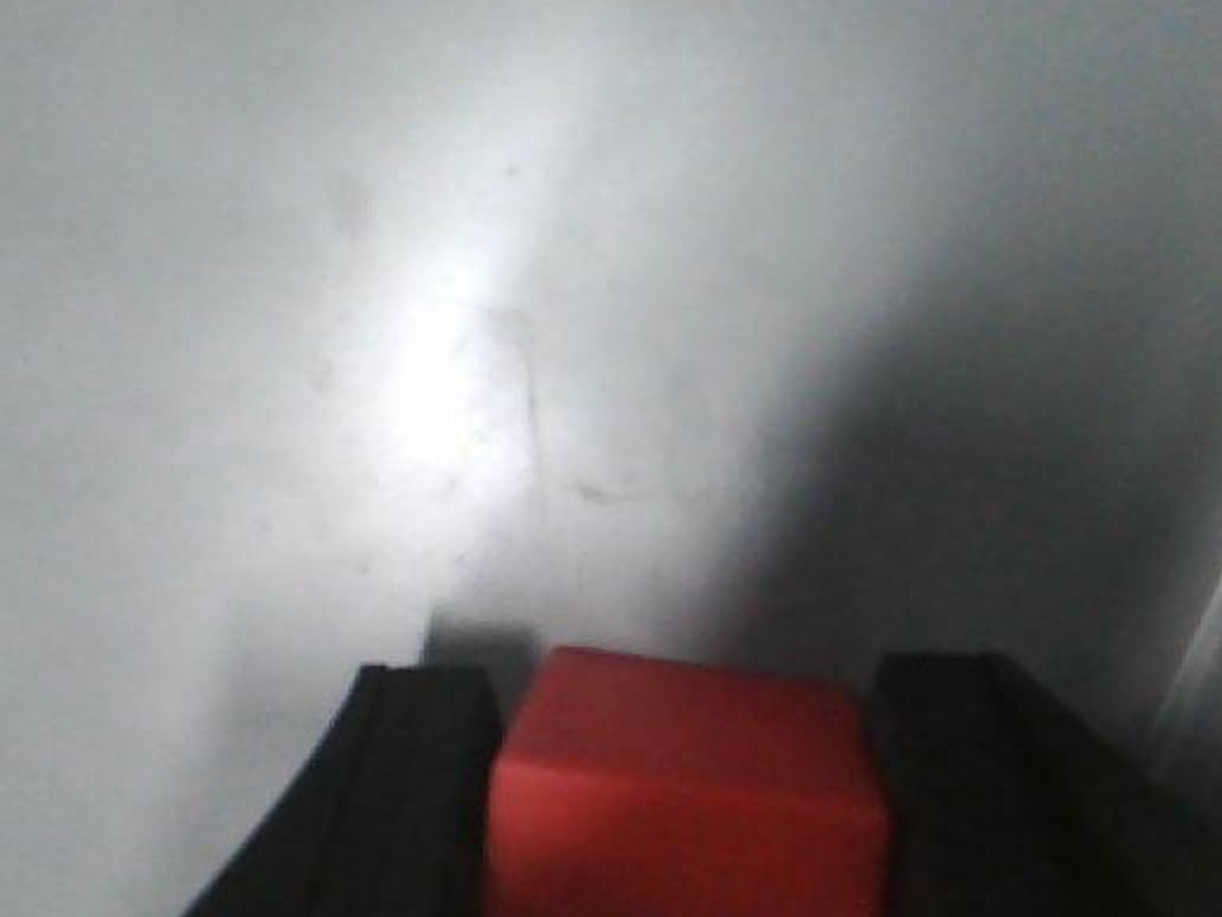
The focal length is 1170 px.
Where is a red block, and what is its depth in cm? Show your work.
Location: (690, 813)
Opposite edges: (488, 840), (886, 845)
Size in pixels = √((886 − 488)² + (845 − 840)²) = 398 px
Actual size ≈ 3.3 cm
Distance from the camera = focal length × actual size ÷ size in pixels = 1170 × 3.3 ÷ 398 = 9.7 cm
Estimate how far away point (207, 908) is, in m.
0.079
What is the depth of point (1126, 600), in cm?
13.9
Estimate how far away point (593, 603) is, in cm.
14.4
